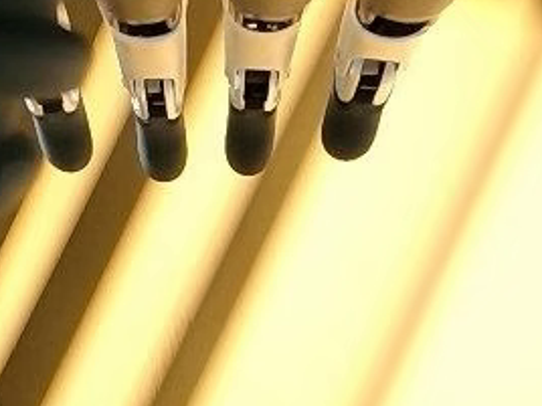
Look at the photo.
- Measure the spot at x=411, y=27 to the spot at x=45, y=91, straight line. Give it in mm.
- About 92 mm.
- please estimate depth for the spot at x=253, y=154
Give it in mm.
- About 190 mm.
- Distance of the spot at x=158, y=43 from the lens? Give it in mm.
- About 146 mm.
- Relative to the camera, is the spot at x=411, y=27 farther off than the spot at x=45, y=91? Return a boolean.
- True
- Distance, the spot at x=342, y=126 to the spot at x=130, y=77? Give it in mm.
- About 54 mm.
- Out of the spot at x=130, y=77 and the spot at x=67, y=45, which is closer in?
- The spot at x=67, y=45.
